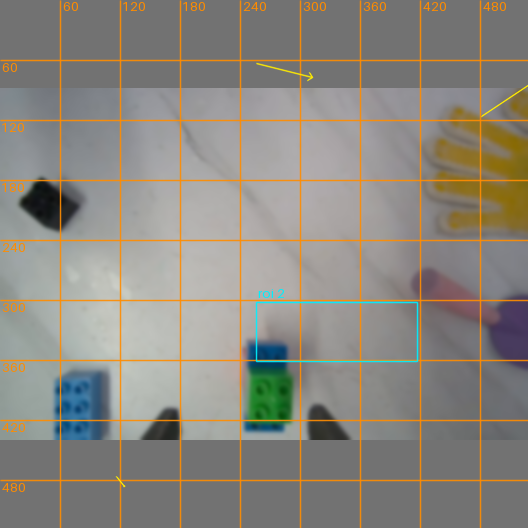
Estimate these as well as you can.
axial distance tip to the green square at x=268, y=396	6.0 centimeters.
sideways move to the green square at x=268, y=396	Right 1.8 centimeters.
